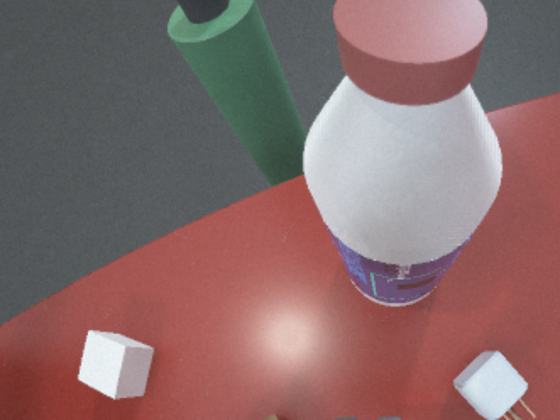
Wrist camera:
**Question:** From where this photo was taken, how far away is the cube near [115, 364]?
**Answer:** approx. 22.9 cm

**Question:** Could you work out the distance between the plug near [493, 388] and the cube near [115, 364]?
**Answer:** approx. 23.0 cm

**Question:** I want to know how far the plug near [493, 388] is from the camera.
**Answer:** approx. 16.6 cm

